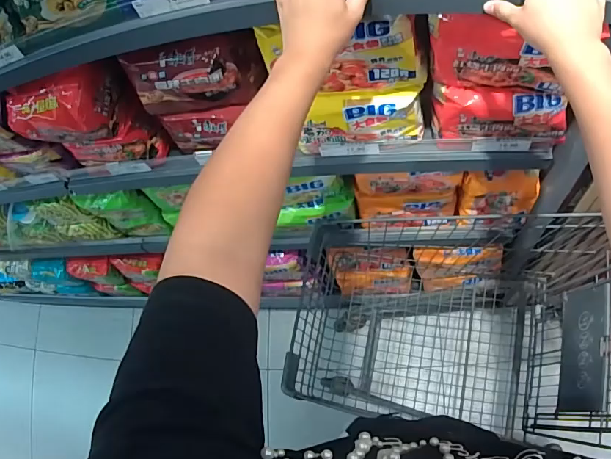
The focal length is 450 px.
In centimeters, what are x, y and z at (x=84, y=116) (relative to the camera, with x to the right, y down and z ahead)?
(-36.8, -17.7, 65.6)

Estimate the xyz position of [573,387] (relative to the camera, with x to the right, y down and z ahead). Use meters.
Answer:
(0.541, 0.335, 0.773)

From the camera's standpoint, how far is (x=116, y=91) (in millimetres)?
722

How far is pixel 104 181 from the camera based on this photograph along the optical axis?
94.9cm

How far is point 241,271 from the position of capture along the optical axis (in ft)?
1.055

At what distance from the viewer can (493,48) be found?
0.510 meters

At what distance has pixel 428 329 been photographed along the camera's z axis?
112.8 centimetres

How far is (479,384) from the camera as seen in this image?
39.97 inches

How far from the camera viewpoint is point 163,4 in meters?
0.484

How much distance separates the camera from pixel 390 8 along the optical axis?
0.498 metres

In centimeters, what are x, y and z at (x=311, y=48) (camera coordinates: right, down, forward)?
(-0.1, -17.4, 41.4)

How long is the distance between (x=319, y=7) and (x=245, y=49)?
0.864 ft

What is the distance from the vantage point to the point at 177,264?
1.027 feet
